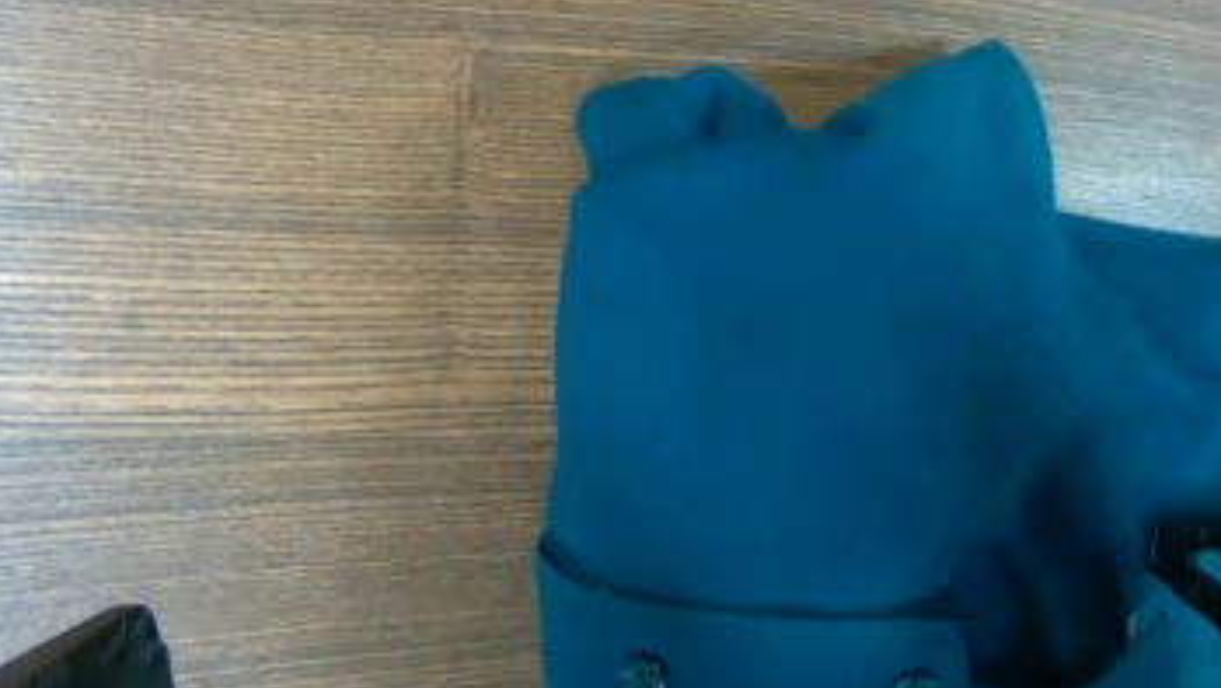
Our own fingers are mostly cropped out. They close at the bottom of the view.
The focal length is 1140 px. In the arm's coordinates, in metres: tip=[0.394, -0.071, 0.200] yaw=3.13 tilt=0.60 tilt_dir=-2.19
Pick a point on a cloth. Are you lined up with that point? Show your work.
Cloth: at (908, 371)
Where the gripper would land if lowered straight down: (425, 410)
Gap right in the image ≈ 0.119 m
Gap up in the image ≈ 0.011 m
Image right, in the arm's axes = (cos(yaw), sin(yaw)) = (cos(3.13), sin(3.13)) = (-1.000, 0.012)
Image up, in the arm's axes = (-sin(yaw), cos(yaw)) = (-0.012, -1.000)
Move = gap right × image right + gap up × image up = 0.119 × (-1.000, 0.012) + 0.011 × (-0.012, -1.000) = (-0.119, -0.010) m
Goal = tip + move = (0.394, -0.071) + (-0.119, -0.010) = (0.275, -0.081) m
Length of the move = √((-0.119)² + (-0.010)²) = 0.119 m
Lined up (within 0.02 m)? 0.119 ≥ 0.02, so no
